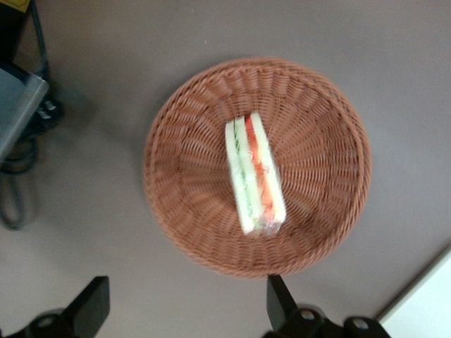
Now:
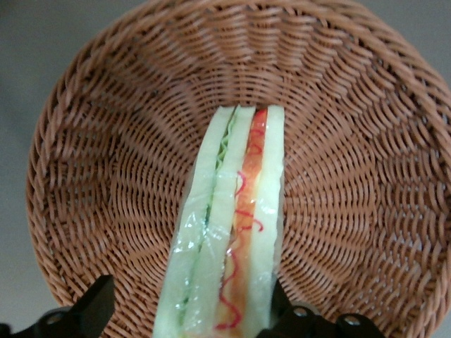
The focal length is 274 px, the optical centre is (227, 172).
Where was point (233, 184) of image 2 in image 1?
[248, 158]
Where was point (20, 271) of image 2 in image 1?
[150, 251]
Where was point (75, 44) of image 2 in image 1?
[138, 120]
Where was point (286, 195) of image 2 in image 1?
[275, 155]
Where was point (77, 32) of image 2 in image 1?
[136, 114]
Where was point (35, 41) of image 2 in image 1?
[117, 127]
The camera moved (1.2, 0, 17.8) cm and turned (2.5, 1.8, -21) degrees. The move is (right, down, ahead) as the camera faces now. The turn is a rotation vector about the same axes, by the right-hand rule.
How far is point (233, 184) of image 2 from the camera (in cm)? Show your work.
Match in image 1: (248, 158)
Lens distortion: small
With the camera's turn undone = (248, 158) rotated by (-2.5, -1.8, 21) degrees = (241, 177)
Disparity in x = 241 - 233 = 8 px, too small to triangulate
Depth by eye ≈ 14.8 cm
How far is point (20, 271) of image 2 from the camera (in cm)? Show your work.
Match in image 1: (150, 251)
Lens distortion: small
With the camera's turn undone = (150, 251) rotated by (-2.5, -1.8, 21) degrees = (114, 229)
Disparity in x = 114 - 20 = 94 px
Pixels from centre = 114 - 227 = -113 px
Depth = (focal length × move right - pixels from centre × move ahead) / disparity = (274 × 1.2 - (-113) × 17.8) / 94 = (328.8 - (-2011.4)) / 94 = 2340.2 / 94 = 24.9 cm
